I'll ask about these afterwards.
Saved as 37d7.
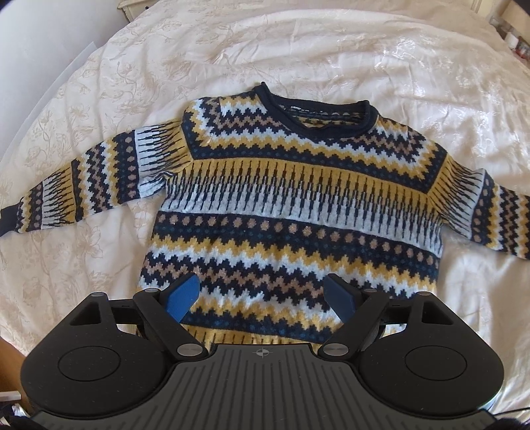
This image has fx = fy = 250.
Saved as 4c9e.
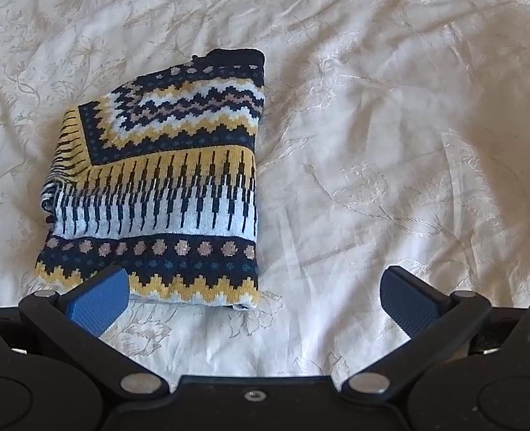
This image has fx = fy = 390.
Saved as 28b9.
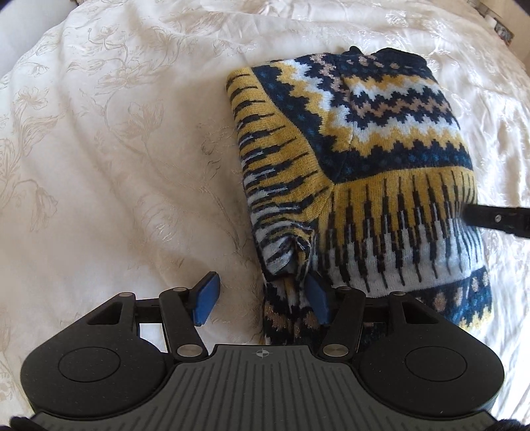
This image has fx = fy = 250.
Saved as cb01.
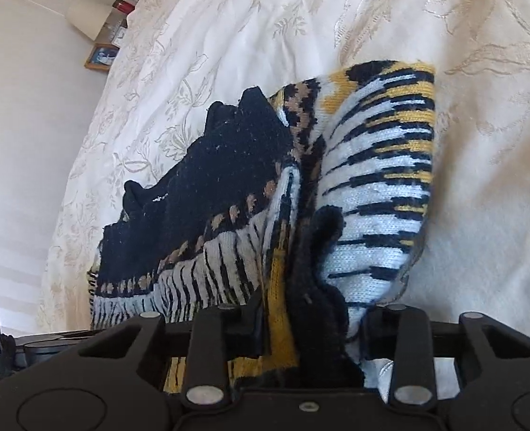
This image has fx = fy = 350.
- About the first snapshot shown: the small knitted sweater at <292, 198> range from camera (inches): 12.4
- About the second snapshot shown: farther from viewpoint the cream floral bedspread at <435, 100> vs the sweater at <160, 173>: cream floral bedspread
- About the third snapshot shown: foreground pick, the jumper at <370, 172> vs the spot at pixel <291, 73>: jumper at <370, 172>
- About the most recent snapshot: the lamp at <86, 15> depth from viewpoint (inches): 58.9
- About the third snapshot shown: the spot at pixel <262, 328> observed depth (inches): 5.7
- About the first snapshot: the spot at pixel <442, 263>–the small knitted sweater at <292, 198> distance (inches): 9.3
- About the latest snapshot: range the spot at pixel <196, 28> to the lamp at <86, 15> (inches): 63.4
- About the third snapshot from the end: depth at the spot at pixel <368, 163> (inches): 14.2
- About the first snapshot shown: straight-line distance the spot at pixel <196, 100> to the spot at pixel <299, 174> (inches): 8.3
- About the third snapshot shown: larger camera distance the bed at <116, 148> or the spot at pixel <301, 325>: bed at <116, 148>
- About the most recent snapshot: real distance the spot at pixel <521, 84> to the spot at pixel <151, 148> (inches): 14.6
